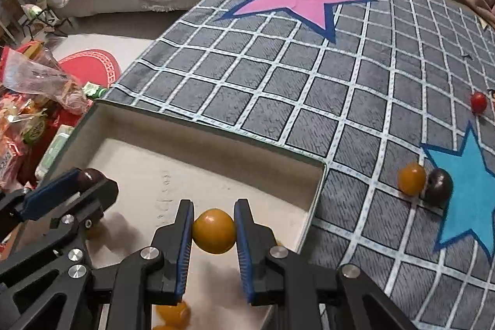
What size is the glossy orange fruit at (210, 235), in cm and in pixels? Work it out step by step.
Actual span ≈ 2.0 cm
Endpoints: (199, 247), (230, 216)
Span in the image = √((230 − 199)² + (247 − 216)²) = 44 px
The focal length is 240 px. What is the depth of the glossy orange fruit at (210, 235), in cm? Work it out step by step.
Distance = focal length × actual span / span in the image = 240 × 2.0 / 44 = 10.9 cm
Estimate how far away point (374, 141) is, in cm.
15.9
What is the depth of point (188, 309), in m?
0.127
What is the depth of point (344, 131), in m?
0.169
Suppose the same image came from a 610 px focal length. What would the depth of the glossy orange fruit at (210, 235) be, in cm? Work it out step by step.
Distance = focal length × actual span / span in the image = 610 × 2.0 / 44 = 27.7 cm
